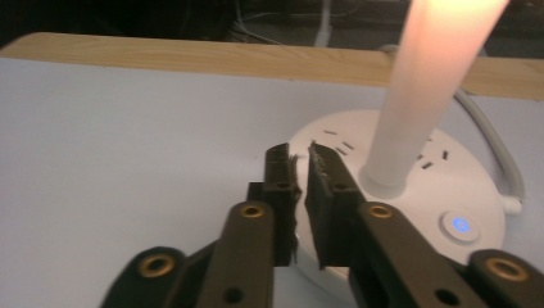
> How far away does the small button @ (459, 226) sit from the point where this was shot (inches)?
Around 5.1 inches.
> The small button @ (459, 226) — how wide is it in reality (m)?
Around 0.017 meters.
